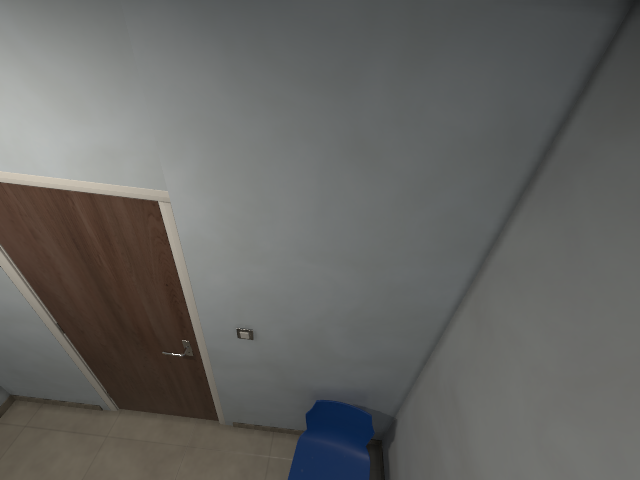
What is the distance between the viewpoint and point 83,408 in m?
2.343

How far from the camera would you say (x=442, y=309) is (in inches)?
53.13

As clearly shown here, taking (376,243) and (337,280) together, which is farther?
(337,280)

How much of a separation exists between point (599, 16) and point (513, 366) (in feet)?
3.074

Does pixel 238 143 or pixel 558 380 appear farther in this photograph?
pixel 238 143

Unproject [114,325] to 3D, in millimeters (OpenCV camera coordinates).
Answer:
(-1126, 468, 1657)

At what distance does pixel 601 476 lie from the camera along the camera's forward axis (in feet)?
2.052

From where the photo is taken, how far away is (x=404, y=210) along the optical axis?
3.461 feet

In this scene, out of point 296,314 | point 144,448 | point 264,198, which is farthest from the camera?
point 144,448

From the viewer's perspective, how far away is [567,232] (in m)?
0.787

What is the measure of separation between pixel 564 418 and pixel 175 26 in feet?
4.501

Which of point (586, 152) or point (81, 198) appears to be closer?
point (586, 152)

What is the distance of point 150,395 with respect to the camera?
7.100 feet

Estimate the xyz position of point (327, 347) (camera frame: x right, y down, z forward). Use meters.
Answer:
(0.040, 0.568, 1.599)

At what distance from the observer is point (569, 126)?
82.3 cm

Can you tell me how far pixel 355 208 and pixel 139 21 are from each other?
31.28 inches

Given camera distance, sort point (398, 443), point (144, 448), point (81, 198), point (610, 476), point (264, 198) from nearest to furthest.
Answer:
point (610, 476) → point (264, 198) → point (81, 198) → point (398, 443) → point (144, 448)

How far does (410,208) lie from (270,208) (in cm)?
49.4

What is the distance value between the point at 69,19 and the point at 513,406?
1639mm

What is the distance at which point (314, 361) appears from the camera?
1692mm

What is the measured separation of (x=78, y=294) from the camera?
151.4cm

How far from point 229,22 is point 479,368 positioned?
1353 millimetres

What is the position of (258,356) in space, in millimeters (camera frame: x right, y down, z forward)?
(-347, 657, 1706)
